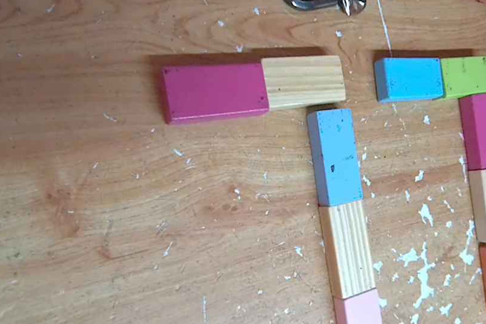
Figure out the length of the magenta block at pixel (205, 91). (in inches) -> 2.4 in
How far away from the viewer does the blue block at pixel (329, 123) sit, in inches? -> 10.7 in
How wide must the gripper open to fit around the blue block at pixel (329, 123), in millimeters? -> 31 mm
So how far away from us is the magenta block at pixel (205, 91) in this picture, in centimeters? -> 23.2 cm
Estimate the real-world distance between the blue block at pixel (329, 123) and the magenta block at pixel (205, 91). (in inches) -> 3.3 in
